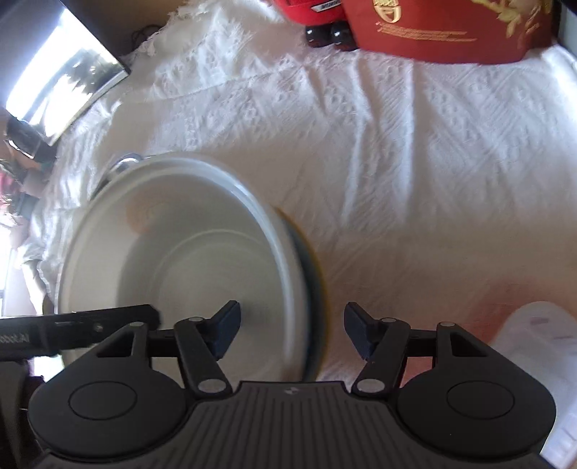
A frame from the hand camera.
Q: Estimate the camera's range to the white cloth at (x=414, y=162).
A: 18.0 cm
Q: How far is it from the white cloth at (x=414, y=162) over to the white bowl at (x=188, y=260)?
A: 16.9 cm
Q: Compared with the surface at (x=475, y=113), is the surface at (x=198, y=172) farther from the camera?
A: no
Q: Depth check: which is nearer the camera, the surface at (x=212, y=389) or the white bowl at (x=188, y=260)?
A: the surface at (x=212, y=389)
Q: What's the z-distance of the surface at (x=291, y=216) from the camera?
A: 21.1 cm
